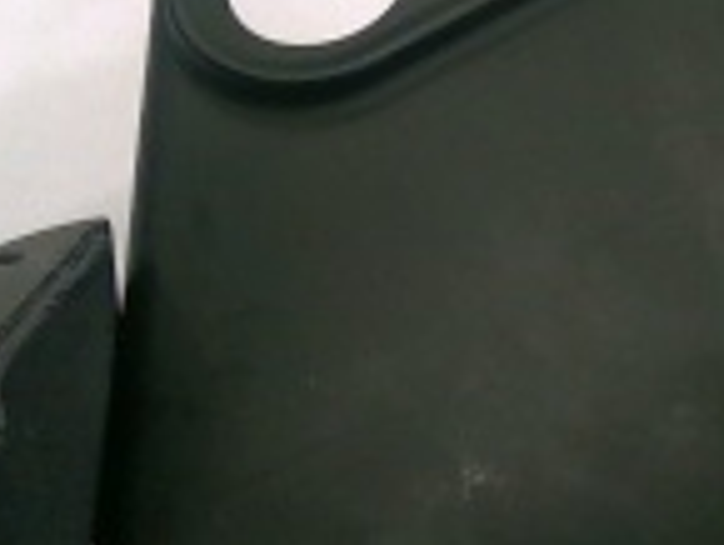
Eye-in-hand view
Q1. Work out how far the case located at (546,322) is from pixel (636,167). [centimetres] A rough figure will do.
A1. 2 cm

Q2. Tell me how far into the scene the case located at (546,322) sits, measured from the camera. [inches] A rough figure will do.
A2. 4 in

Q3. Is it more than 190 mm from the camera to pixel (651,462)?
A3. no

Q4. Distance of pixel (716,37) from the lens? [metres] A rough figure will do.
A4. 0.11 m

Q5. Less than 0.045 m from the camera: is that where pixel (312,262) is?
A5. no

